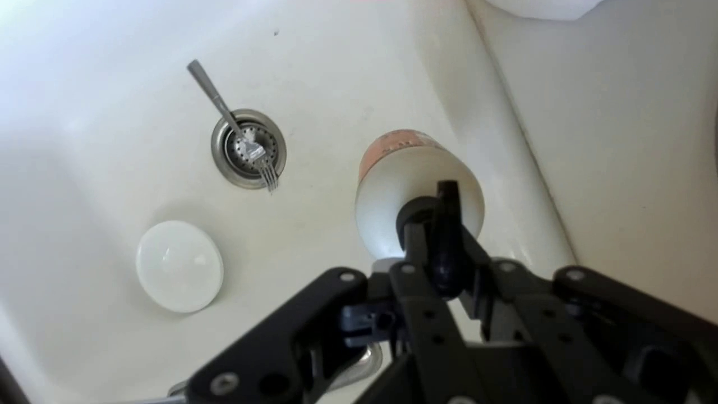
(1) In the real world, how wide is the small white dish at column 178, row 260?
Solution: roughly 13.7 centimetres
